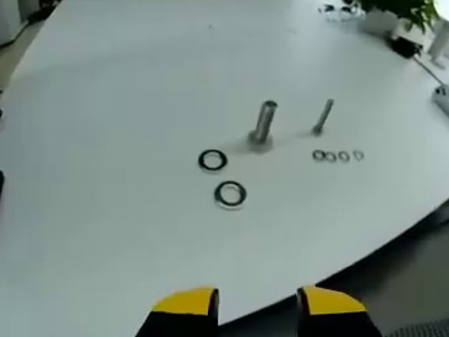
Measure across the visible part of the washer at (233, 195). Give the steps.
Actual size ≈ 3.6 cm
Endpoints: (216, 187), (244, 201)
Size in the image = √((244 − 216)² + (201 − 187)²) = 31 px
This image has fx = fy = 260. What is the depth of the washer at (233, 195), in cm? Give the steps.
Distance from the camera = focal length × actual size ÷ size in the image = 260 × 3.6 ÷ 31 = 30.2 cm
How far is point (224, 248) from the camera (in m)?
0.250
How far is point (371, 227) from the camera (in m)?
0.297
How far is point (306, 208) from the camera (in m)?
0.297
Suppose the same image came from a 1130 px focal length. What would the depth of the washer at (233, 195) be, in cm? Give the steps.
Distance from the camera = focal length × actual size ÷ size in the image = 1130 × 3.6 ÷ 31 = 131.2 cm
